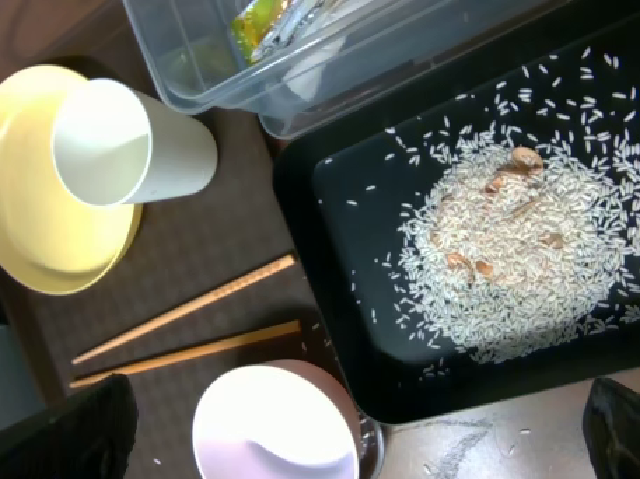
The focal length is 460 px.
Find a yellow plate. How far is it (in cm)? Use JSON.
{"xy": [58, 240], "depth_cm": 39.1}
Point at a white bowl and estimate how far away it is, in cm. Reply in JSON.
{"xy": [276, 419], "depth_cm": 34.0}
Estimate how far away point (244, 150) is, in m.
0.332
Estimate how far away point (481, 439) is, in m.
0.303
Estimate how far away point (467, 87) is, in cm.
27.7
